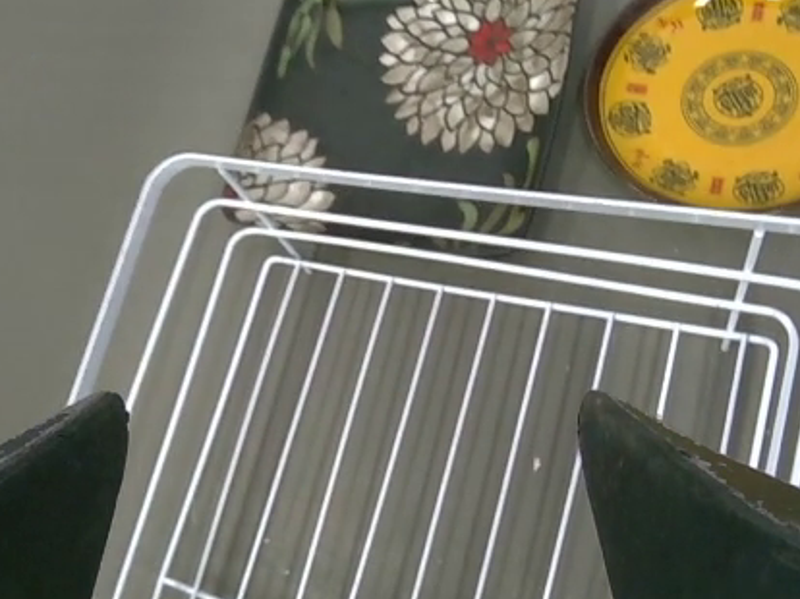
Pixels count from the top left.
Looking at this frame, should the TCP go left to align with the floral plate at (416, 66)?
no

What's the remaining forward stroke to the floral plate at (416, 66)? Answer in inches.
13.2 inches

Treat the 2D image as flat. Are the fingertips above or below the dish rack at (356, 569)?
above

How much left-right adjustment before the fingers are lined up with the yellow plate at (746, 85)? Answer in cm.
right: 20.1 centimeters

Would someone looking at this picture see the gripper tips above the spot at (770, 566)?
yes

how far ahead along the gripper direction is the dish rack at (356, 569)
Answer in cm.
6.9 centimeters

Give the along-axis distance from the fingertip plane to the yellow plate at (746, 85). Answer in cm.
26.0 centimeters

